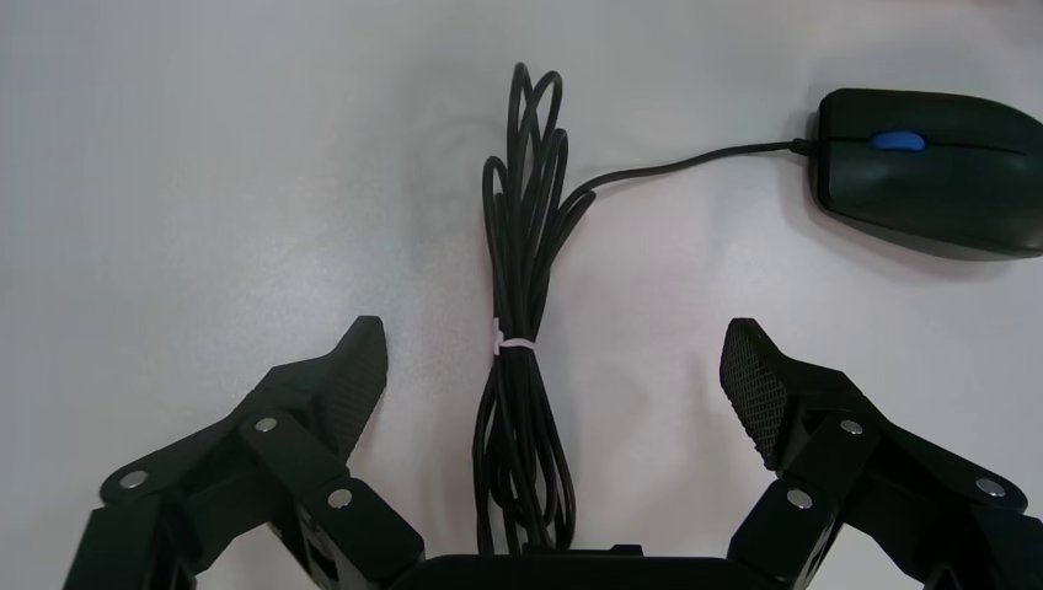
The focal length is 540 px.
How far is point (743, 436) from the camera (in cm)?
18.3
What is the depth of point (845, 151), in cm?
19.9
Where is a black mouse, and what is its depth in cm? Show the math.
Location: (929, 156)
Edges: (923, 250), (935, 94)
Span in the image = √((935 - 923)² + (250 - 94)²) = 156 px
Actual span ≈ 6.0 cm
Distance from the camera = focal length · actual span / span in the image = 540 · 6.0 / 156 = 20.8 cm
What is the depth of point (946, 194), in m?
0.196
